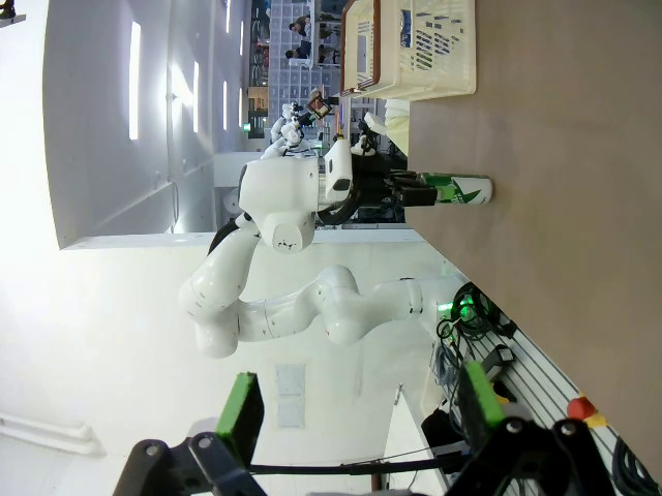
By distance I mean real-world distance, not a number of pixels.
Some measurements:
Any idea how far pixel (429, 182) is from pixel (94, 205)? A rough figure will do. -> Somewhere around 2.3 metres.
depth from camera for pixel (304, 361)
A rough figure will do. -> That's 2.1 metres.
Check whether the distance from the camera to pixel (58, 483) is below 1 metre. -> No
Pixel (424, 349) — depth? A rough figure will do. -> Maybe 2.2 metres.
